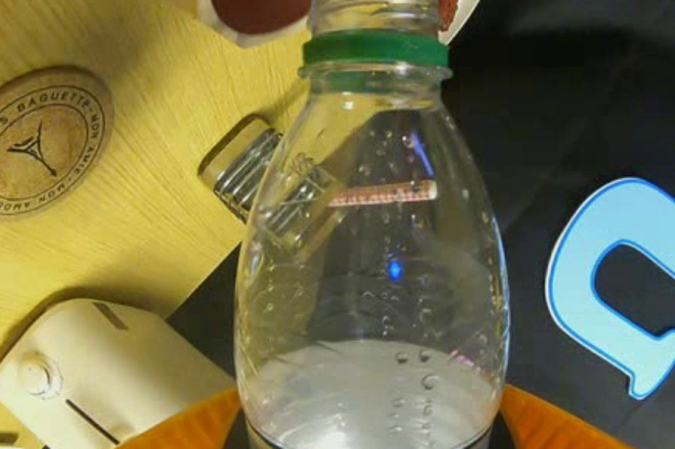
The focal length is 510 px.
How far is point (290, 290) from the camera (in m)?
0.097
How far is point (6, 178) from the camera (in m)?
0.210
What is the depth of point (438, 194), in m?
0.098
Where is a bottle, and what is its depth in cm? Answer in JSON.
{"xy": [370, 267], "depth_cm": 9.4}
